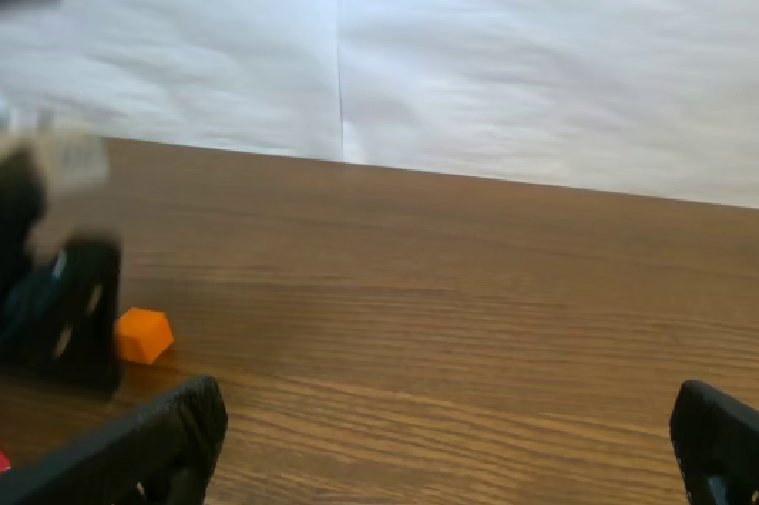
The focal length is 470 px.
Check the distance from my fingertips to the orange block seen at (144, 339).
0.298 metres
